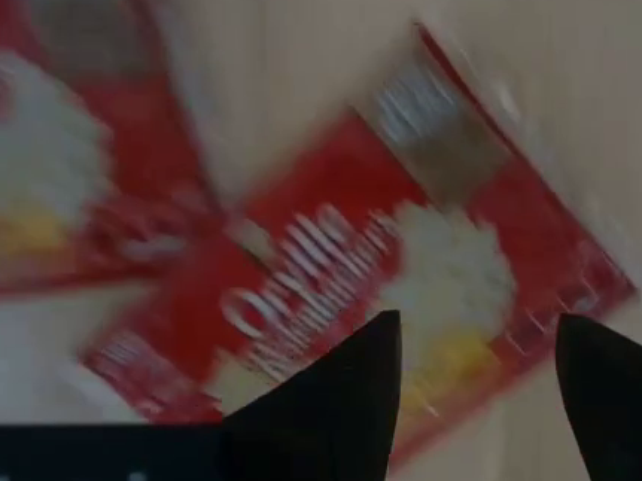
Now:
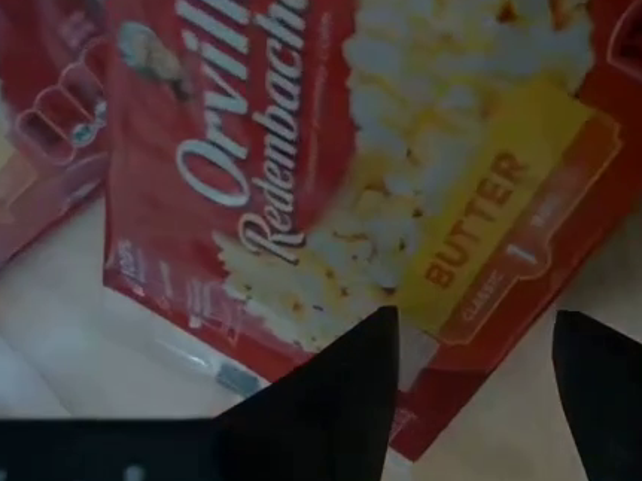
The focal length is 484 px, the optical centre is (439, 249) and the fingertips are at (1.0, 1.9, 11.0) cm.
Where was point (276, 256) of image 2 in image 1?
[266, 375]
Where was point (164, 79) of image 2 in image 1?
[252, 255]
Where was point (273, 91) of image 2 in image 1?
[326, 289]
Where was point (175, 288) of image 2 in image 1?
[153, 378]
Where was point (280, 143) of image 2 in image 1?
[314, 314]
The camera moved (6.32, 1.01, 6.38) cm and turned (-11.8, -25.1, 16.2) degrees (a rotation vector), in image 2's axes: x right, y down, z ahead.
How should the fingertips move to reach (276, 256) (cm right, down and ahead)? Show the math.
In image 1: (266, 375)
Lens distortion: small
Without the rotation = (266, 375) rotated by (11.8, 25.1, -16.2) degrees = (510, 280)
Shift in x = 510 - 276 = 234 px
Pixels from centre = 510 - 439 = 71 px
Depth = (focal length * move right - pixels from centre * move ahead) / shift = (484 * 6.32 - 71 * 6.38) / 234 = (3058.88 - 452.98) / 234 = 2605.9 / 234 = 11.1 cm
Right of the camera = (x - centre x) * depth / focal length = (276 - 439) * 11.1 / 484 = -3.7 cm
Down from the camera = (y - centre y) * depth / focal length = (256 - 249) * 11.1 / 484 = 0.2 cm
From the fingertips = (right, down, depth) - fingertips = (-3.7, 0.2, 11.1) - (1.0, 1.9, 11.0) = (-4.7, -1.7, 0.1) cm
Between the fingers? maybe
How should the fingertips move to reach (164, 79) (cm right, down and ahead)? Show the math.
In image 1: (252, 255)
Lens distortion: small
Without the rotation = (252, 255) rotated by (11.8, 25.1, -16.2) degrees = (464, 177)
Shift in x = 464 - 164 = 300 px
Pixels from centre = 464 - 439 = 25 px
Depth = (focal length * move right - pixels from centre * move ahead) / shift = (484 * 6.32 - 25 * 6.38) / 300 = (3058.88 - 159.5) / 300 = 2899.38 / 300 = 9.7 cm
Right of the camera = (x - centre x) * depth / focal length = (164 - 439) * 9.7 / 484 = -5.5 cm
Down from the camera = (y - centre y) * depth / focal length = (79 - 249) * 9.7 / 484 = -3.4 cm
From the fingertips = (right, down, depth) - fingertips = (-5.5, -3.4, 9.7) - (1.0, 1.9, 11.0) = (-6.5, -5.3, -1.3) cm
Between the fingers? no
